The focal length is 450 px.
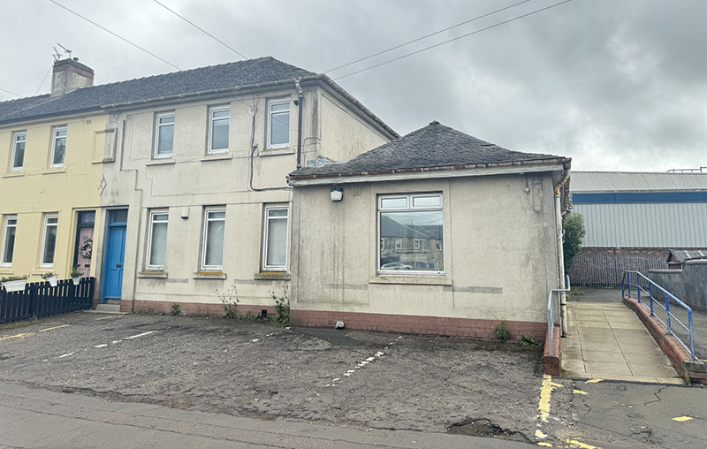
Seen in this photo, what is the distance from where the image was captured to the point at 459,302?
8680mm

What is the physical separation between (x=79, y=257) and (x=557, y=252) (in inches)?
533

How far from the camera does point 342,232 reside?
31.8ft

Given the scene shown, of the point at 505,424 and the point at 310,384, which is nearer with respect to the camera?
the point at 505,424

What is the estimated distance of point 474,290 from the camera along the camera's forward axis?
28.2ft

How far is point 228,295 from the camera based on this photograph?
11.7 meters

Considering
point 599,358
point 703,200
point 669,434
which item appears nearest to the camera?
point 669,434

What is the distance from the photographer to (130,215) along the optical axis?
13.1 m

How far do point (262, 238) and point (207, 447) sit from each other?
773 centimetres

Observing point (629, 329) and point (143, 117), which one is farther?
point (143, 117)

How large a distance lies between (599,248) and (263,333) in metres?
21.0

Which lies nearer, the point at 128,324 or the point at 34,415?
the point at 34,415

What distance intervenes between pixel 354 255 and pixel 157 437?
5660mm

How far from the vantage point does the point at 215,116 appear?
12.9 metres

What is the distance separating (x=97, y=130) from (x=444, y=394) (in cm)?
1339

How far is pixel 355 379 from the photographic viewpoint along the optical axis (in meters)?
6.25

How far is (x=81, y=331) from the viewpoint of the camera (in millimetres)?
10188

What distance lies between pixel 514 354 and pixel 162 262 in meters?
9.80

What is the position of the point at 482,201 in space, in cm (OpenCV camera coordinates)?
(249, -45, 873)

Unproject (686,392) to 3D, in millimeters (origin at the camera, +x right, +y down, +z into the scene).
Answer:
(4072, 2060, 5516)

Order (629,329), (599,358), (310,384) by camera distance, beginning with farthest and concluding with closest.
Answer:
(629,329)
(599,358)
(310,384)

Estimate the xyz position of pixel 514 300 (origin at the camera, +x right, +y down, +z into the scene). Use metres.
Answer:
(2.97, 1.39, 8.30)

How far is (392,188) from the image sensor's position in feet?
30.9
